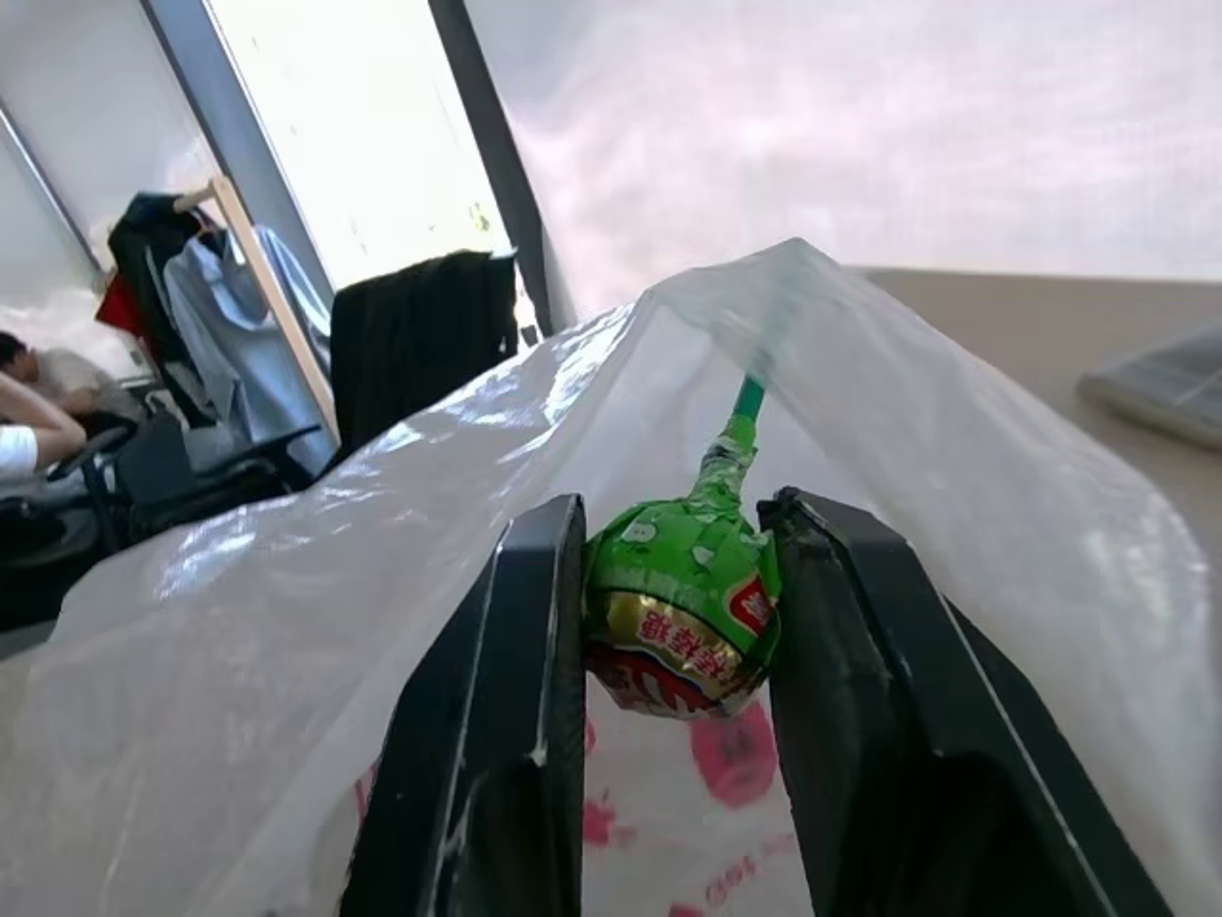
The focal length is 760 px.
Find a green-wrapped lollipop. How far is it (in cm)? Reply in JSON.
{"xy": [682, 612], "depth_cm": 7.9}
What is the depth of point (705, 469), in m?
0.10
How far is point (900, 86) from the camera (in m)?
0.71
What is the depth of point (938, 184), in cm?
72.3
